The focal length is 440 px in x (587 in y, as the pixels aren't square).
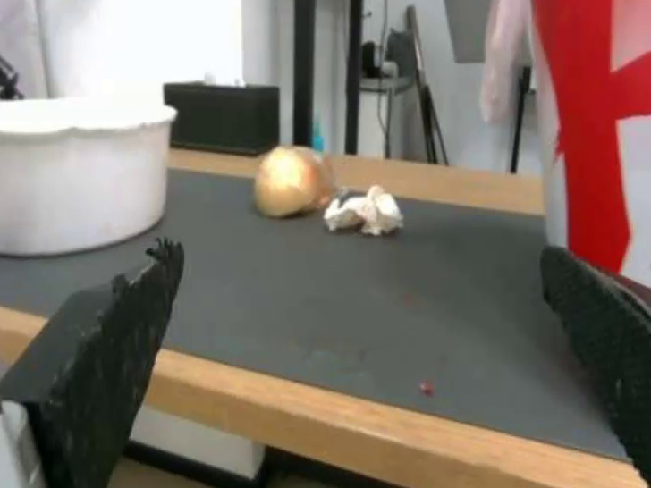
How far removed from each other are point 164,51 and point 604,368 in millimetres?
1052

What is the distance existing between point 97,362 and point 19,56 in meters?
1.288

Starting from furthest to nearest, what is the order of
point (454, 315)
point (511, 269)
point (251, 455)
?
point (251, 455), point (511, 269), point (454, 315)

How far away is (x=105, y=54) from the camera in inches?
40.93

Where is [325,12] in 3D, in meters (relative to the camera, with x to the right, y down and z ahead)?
(0.001, -0.574, 1.439)

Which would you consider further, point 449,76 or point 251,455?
point 449,76

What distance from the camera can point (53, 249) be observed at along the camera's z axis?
0.416 m

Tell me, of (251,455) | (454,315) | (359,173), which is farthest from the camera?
(251,455)

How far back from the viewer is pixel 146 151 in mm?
450

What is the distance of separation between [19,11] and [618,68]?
1.274 meters

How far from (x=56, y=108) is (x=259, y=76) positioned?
55.2 cm

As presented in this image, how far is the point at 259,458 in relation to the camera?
123.1cm

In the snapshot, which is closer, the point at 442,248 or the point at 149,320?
the point at 149,320

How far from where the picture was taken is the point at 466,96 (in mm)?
2853

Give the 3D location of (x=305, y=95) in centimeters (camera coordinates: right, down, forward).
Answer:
(-5.1, -28.1, 109.8)

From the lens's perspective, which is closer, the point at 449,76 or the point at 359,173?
the point at 359,173

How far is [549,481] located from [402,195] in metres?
0.456

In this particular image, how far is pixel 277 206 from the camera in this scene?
1.725ft

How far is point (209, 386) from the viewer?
0.285 metres

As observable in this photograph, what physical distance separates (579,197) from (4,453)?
0.918 ft

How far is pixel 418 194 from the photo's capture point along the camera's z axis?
0.655 metres

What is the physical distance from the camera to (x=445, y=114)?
2919 millimetres

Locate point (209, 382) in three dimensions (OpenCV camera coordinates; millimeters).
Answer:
(-77, 69, 287)
